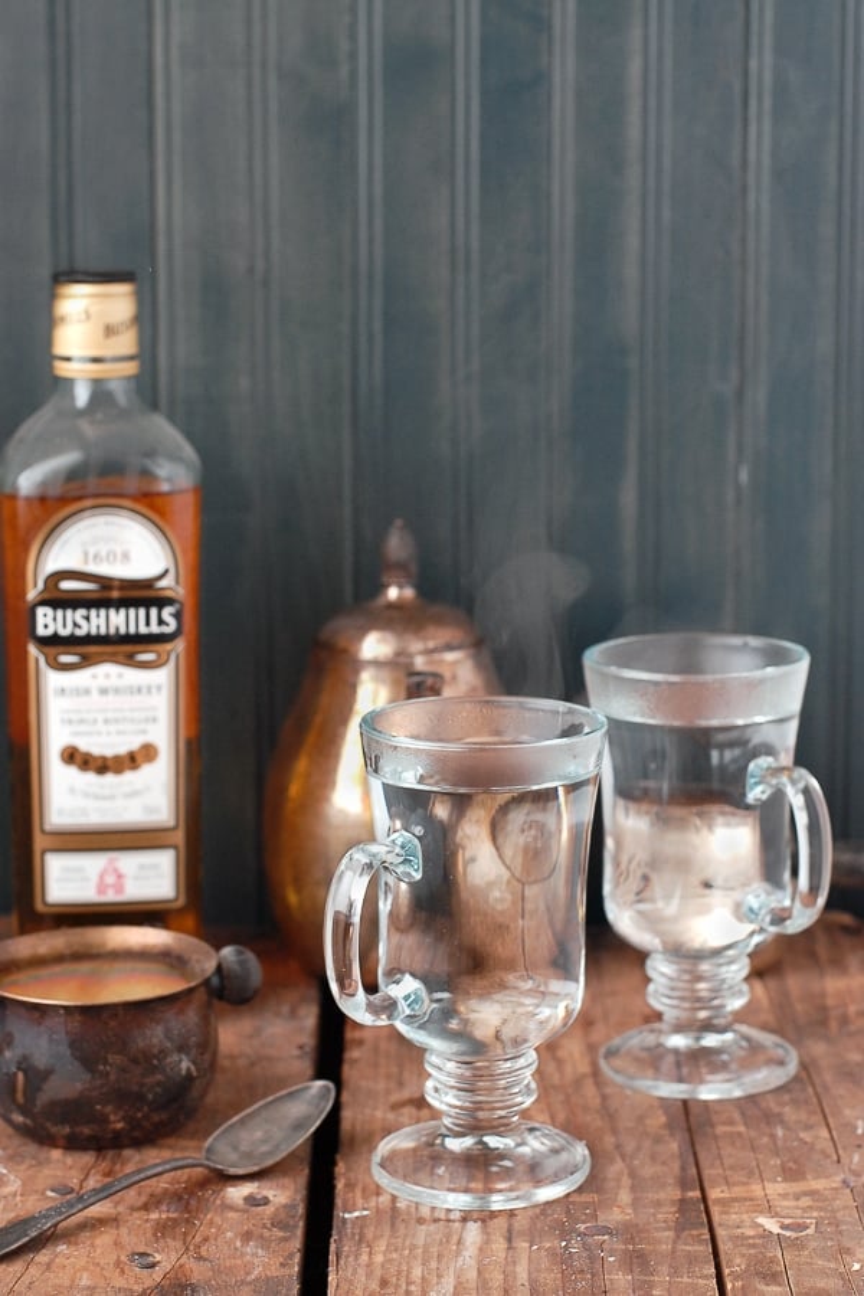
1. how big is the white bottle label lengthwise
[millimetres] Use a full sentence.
Tip to tip, the white bottle label measures about 151 millimetres.
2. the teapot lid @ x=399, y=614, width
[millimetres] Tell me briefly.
For the teapot lid @ x=399, y=614, the width is 56 millimetres.
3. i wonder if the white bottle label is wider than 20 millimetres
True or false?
true
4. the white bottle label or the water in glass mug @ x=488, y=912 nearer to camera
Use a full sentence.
For the white bottle label versus the water in glass mug @ x=488, y=912, closer to the camera is the water in glass mug.
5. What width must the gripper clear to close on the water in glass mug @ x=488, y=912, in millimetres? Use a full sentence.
From the image, the width of the water in glass mug @ x=488, y=912 is estimated at 64 millimetres.
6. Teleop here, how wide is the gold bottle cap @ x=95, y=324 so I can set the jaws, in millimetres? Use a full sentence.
The span of the gold bottle cap @ x=95, y=324 from edge to edge is 32 millimetres.
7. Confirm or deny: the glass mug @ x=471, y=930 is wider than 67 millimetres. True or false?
true
